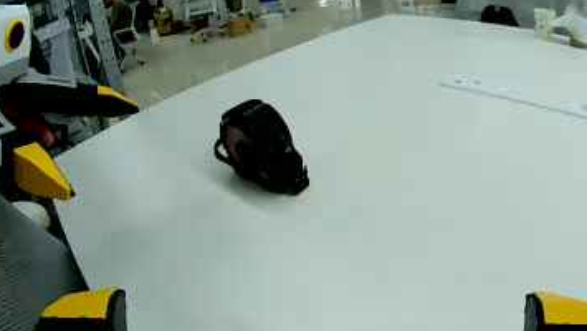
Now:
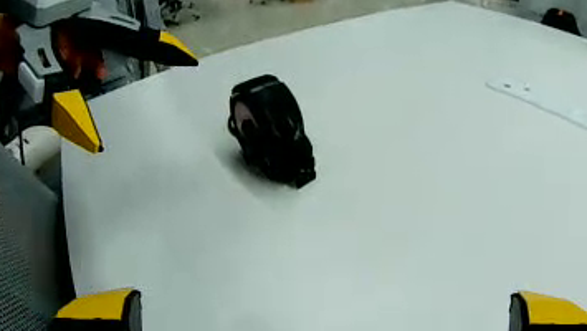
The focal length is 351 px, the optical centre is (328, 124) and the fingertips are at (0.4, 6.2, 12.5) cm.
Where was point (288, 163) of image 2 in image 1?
[284, 174]
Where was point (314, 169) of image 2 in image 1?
[307, 177]
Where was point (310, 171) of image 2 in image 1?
[304, 179]
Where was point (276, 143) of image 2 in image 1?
[272, 157]
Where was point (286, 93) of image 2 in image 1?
[273, 112]
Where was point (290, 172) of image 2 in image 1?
[287, 183]
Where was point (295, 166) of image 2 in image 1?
[290, 176]
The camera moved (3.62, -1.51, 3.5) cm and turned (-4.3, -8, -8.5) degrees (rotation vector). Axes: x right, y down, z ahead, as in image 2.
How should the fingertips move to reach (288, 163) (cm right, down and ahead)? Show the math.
In image 1: (284, 174)
Lens distortion: small
Without the rotation = (284, 174) rotated by (4.3, 8, 8.5) degrees = (328, 144)
Disparity in x = 328 - 288 = 40 px
Pixels from centre = 328 - 328 = 0 px
Depth = (focal length × move right - pixels from centre × move ahead) / disparity = (351 × 3.62 - 0 × 3.5) / 40 = (1270.62 - 0) / 40 = 1270.62 / 40 = 31.8 cm
Right of the camera = (x - centre x) × depth / focal length = (288 - 328) × 31.8 / 351 = -3.6 cm
Down from the camera = (y - centre y) × depth / focal length = (163 - 124) × 31.8 / 351 = 3.5 cm
Offset = (right, down, depth) - fingertips = (-3.6, 3.5, 31.8) - (0.4, 6.2, 12.5) = (-4.0, -2.7, 19.3) cm
Would the fingertips close on that exact spot? no
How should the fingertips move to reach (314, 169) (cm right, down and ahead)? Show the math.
In image 1: (307, 177)
Lens distortion: small
Without the rotation = (307, 177) rotated by (4.3, 8, 8.5) degrees = (350, 150)
Disparity in x = 350 - 314 = 36 px
Pixels from centre = 350 - 328 = 22 px
Depth = (focal length × move right - pixels from centre × move ahead) / disparity = (351 × 3.62 - 22 × 3.5) / 36 = (1270.62 - 77) / 36 = 1193.62 / 36 = 33.2 cm
Right of the camera = (x - centre x) × depth / focal length = (314 - 328) × 33.2 / 351 = -1.3 cm
Down from the camera = (y - centre y) × depth / focal length = (169 - 124) × 33.2 / 351 = 4.3 cm
Offset = (right, down, depth) - fingertips = (-1.3, 4.3, 33.2) - (0.4, 6.2, 12.5) = (-1.7, -1.9, 20.7) cm
Would the fingertips close on that exact spot? no
